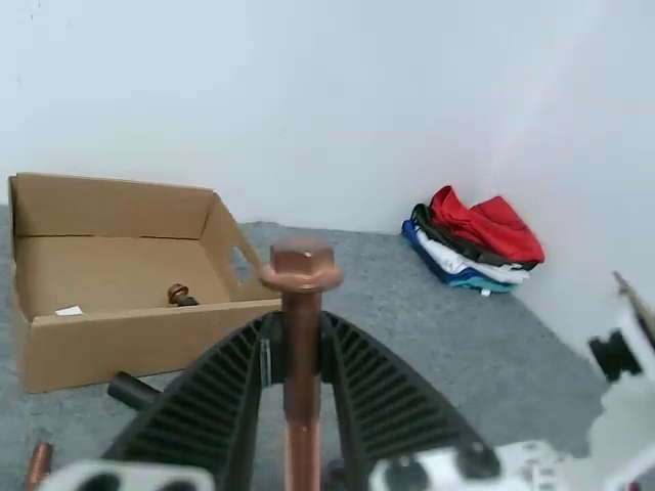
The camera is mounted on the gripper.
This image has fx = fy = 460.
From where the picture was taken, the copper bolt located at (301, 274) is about 10.6cm away.
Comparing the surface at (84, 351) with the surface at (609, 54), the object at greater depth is the surface at (609, 54).
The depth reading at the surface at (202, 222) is 52.7cm.
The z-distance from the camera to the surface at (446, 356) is 54.7cm.
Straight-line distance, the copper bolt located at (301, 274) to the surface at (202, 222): 44.4cm.
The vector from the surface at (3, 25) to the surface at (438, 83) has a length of 50.7cm.
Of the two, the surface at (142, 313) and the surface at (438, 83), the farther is the surface at (438, 83).
